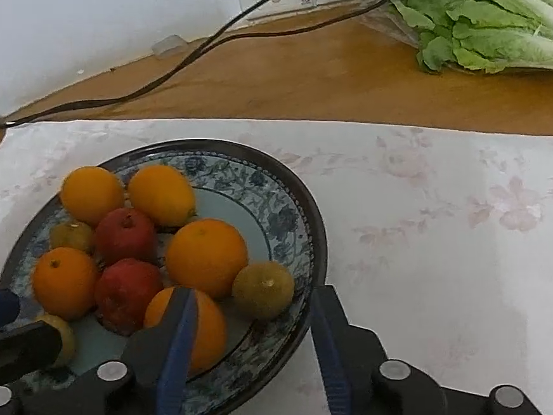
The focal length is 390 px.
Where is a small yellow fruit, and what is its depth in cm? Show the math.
Pixel: (264, 287)
Opposite edges: (242, 310), (284, 268)
Size in the image = sqrt((284 - 242)^2 + (310 - 268)^2) = 59 px
True size: about 2.4 cm
Distance = focal length * true size / size in the image = 390 * 2.4 / 59 = 15.9 cm
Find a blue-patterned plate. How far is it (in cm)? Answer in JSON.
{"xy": [243, 186], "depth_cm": 21.3}
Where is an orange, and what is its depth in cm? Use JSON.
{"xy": [91, 192], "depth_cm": 19.8}
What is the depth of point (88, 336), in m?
0.164
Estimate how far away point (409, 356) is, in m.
0.140
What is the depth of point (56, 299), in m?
0.156
